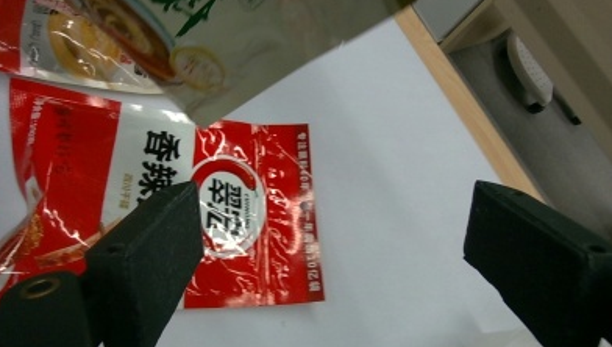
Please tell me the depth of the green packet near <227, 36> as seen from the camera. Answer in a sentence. I'd estimate 16.1 centimetres.
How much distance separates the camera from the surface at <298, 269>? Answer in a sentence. I'd say 26.3 centimetres.
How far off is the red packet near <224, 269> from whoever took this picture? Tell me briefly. Looks like 24.9 centimetres.
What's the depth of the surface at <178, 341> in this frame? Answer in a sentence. It's 22.4 centimetres away.
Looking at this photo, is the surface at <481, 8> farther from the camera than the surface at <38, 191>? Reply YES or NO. YES
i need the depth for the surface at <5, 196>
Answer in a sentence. Its depth is about 21.6 centimetres.
